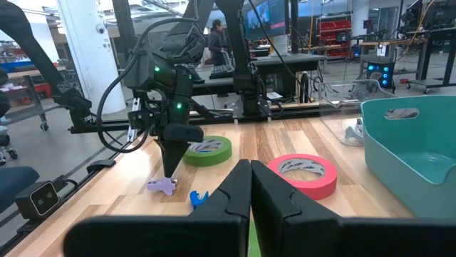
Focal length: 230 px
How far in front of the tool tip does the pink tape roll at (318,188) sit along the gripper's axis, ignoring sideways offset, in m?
Estimated 0.21 meters.
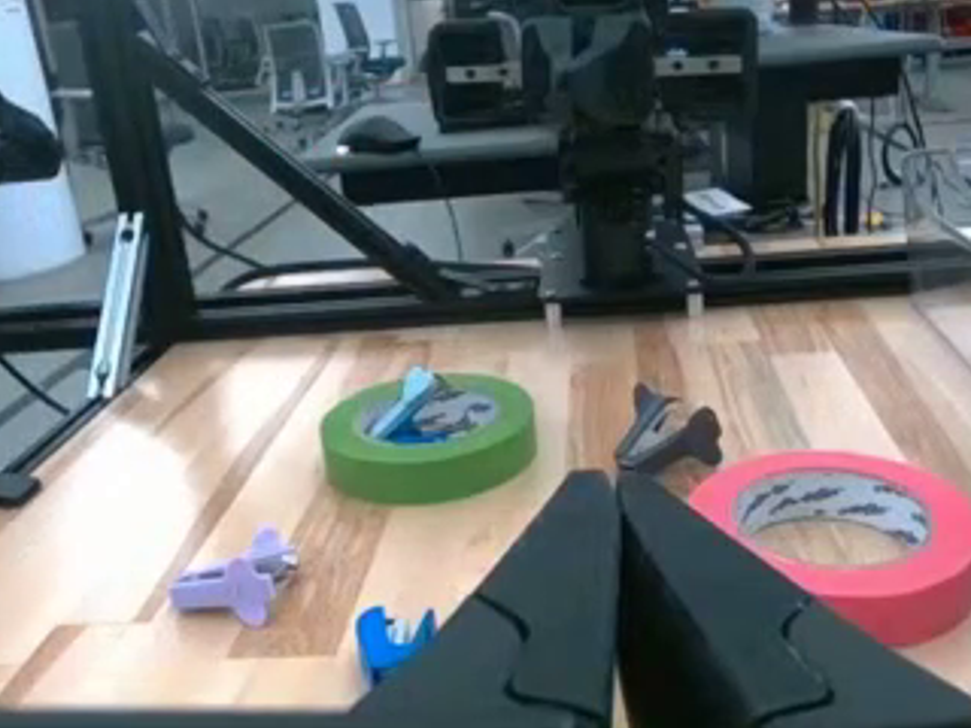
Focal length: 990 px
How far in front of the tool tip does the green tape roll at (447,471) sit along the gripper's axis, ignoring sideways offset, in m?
Estimated 0.35 meters.
